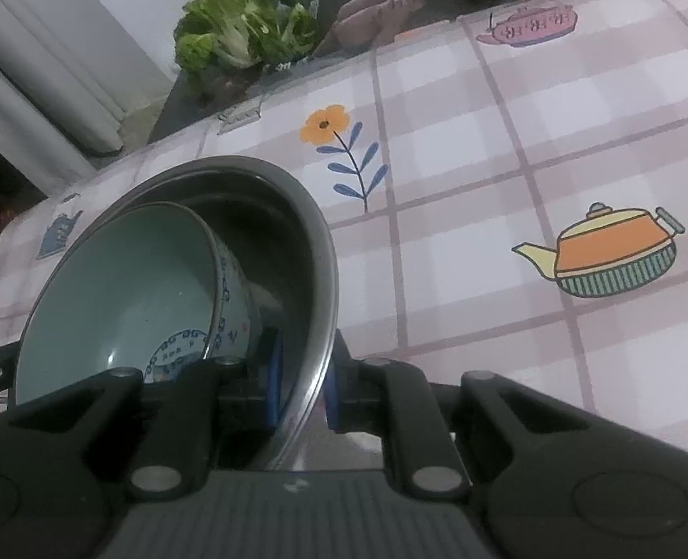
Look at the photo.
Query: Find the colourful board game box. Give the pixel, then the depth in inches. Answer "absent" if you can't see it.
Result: absent
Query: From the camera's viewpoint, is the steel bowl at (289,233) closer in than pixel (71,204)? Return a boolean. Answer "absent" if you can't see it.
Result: True
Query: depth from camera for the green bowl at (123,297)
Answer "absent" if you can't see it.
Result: 7.4 in.
